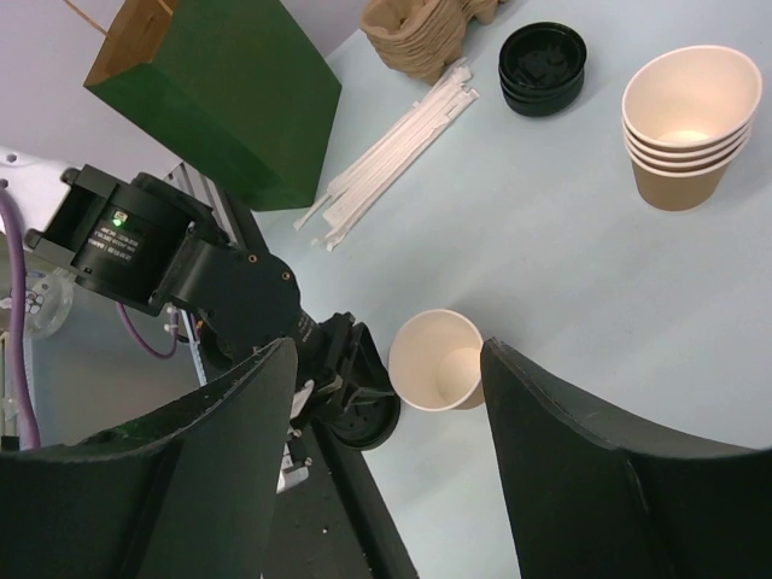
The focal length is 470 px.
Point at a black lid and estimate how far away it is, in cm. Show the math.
Position in the image: (543, 57)
Edges: (499, 56), (585, 56)
Size in the image = 585 − 499 = 86 px
True size ≈ 8.9 cm
Distance = focal length × true size / size in the image = 470 × 8.9 / 86 = 48.6 cm
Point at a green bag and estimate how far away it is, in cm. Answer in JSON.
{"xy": [221, 79], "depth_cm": 50.3}
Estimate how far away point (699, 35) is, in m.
0.494
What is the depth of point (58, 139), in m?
0.722
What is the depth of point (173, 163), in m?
0.839
